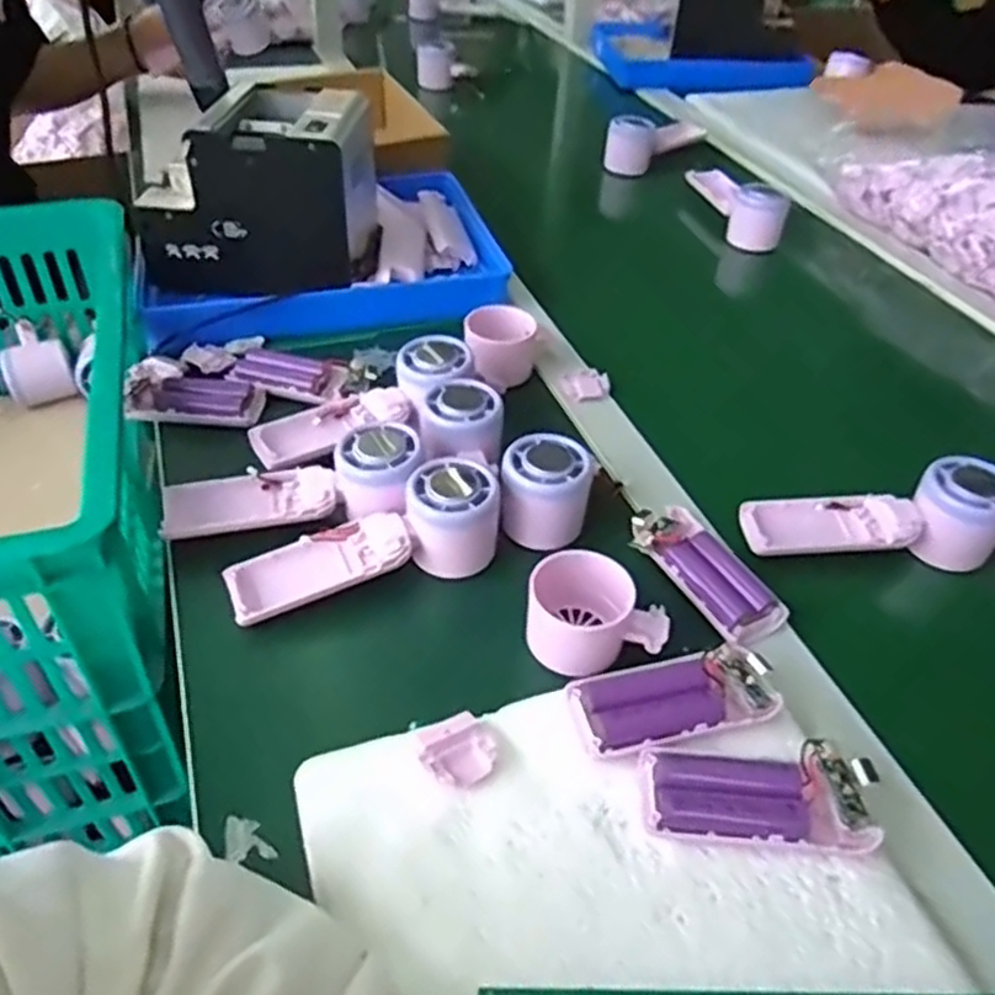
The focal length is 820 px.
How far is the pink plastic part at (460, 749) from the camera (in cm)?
40.4
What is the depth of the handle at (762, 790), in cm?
38.5
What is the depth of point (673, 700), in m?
0.413
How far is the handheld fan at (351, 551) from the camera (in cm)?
49.4
